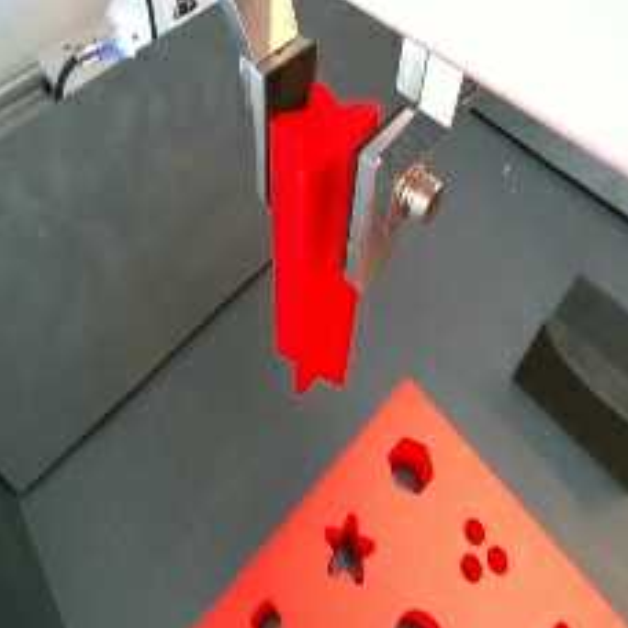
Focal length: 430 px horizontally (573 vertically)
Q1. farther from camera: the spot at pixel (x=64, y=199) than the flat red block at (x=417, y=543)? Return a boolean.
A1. true

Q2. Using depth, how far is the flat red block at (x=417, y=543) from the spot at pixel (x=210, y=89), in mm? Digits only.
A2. 372

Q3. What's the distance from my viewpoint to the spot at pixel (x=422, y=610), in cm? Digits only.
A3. 30.2

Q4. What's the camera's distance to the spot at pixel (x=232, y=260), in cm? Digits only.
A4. 46.9

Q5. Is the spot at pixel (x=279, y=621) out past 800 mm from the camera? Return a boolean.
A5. false

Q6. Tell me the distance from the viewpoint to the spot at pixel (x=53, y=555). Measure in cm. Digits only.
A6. 36.3

